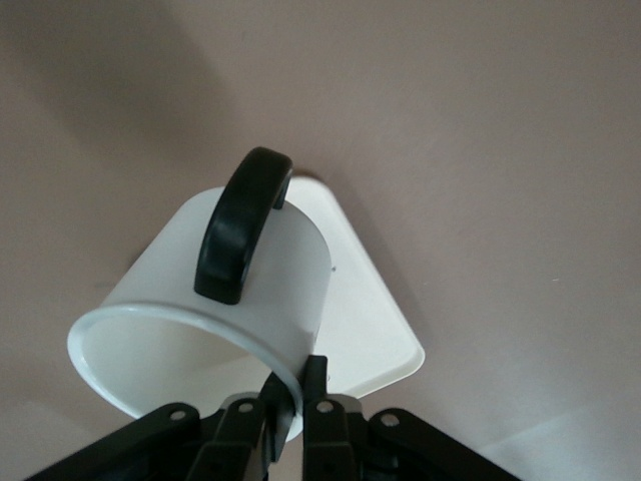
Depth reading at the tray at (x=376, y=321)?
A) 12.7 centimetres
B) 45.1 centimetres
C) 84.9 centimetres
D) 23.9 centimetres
B
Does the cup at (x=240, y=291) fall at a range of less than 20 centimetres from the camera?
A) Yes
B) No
A
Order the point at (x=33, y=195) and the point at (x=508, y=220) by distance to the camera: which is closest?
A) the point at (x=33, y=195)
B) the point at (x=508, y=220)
A
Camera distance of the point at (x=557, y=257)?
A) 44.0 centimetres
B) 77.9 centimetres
A
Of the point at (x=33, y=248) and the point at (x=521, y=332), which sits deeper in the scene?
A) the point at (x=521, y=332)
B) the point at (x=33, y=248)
A
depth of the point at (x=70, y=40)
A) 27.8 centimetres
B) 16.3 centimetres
A
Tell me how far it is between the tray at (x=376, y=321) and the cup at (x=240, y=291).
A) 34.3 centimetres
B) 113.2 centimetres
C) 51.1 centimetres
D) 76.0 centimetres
A
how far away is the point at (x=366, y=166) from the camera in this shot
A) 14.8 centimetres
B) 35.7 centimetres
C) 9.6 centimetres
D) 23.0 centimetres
B
